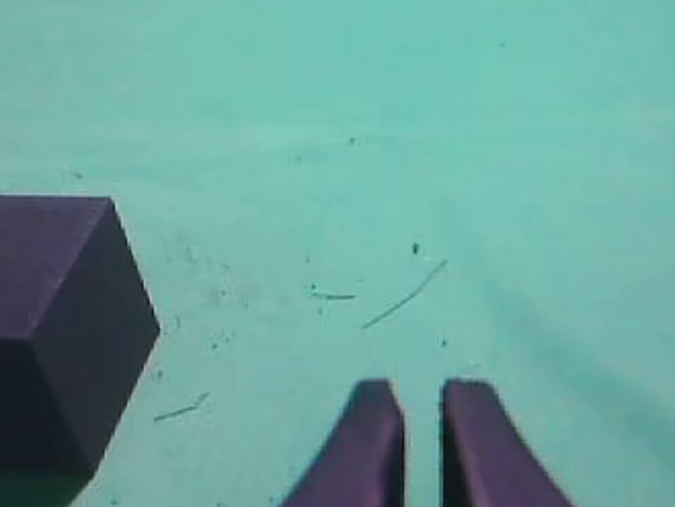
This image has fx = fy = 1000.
Query: which is deeper the spot at (534, 152) or the spot at (507, 444)
Result: the spot at (534, 152)
Query: Estimate the camera's range to the spot at (596, 157).
Result: 35.9 cm
Query: please estimate depth for the spot at (187, 220)
Result: 36.6 cm
Query: I want to know how far the spot at (386, 411) is from the camera.
Result: 10.6 cm
Query: From the spot at (536, 419), how far is the spot at (187, 220)?
Result: 15.0 cm
Query: The spot at (536, 419) or the spot at (630, 157): which one is nearer the camera?
Result: the spot at (536, 419)
